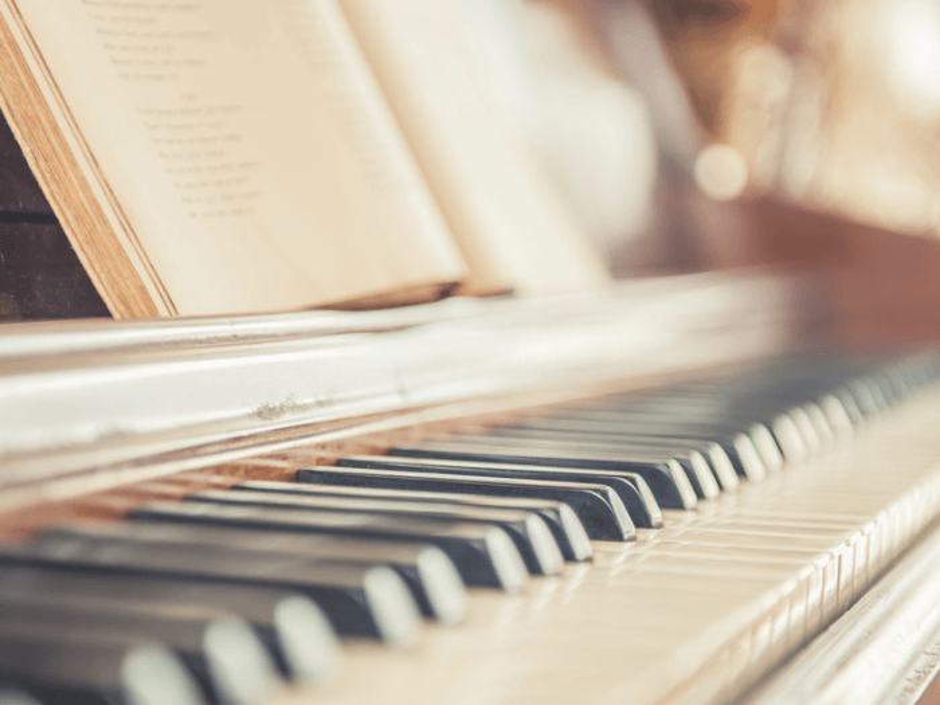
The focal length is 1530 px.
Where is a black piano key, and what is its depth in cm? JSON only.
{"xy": [359, 552], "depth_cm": 29.1}
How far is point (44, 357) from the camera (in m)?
0.296
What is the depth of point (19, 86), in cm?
37.1
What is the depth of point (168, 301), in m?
0.380
